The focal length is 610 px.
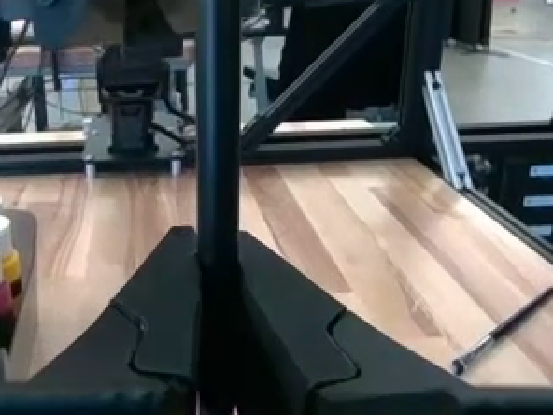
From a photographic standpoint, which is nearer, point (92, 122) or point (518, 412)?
point (518, 412)

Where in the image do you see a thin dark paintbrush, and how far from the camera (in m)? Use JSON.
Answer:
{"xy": [208, 45], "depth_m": 0.085}

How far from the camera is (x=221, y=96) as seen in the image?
87 mm

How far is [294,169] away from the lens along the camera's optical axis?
2.572 ft

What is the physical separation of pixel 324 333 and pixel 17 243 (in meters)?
0.38

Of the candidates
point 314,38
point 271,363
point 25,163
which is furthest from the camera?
point 314,38

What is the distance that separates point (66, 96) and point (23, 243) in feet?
5.04

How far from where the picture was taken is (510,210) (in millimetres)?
874

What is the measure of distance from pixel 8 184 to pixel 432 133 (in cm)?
52.4

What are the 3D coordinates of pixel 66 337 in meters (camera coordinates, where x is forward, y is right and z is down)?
(0.434, -0.155, 0.097)

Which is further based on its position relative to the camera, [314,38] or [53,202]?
[314,38]

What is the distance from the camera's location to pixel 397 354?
0.07 meters

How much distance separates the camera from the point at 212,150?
0.291ft

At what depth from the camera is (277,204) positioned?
0.68m

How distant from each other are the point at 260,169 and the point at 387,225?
202 millimetres

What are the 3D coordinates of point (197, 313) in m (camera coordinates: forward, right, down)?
(0.075, -0.010, 0.013)

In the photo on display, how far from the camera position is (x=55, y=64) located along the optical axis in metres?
1.67

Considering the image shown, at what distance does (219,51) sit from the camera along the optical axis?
0.09 meters
